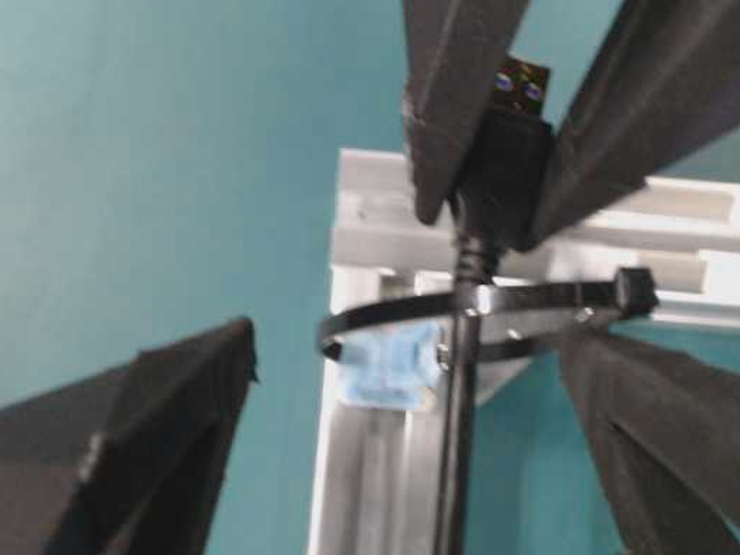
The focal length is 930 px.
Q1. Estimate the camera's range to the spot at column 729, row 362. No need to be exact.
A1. 0.23 m.

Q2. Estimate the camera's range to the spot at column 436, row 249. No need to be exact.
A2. 0.21 m.

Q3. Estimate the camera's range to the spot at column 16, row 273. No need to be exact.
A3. 0.23 m.

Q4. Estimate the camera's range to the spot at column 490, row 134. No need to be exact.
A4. 0.14 m.

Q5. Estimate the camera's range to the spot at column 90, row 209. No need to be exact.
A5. 0.24 m.

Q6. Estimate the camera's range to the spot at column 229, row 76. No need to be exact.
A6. 0.25 m.

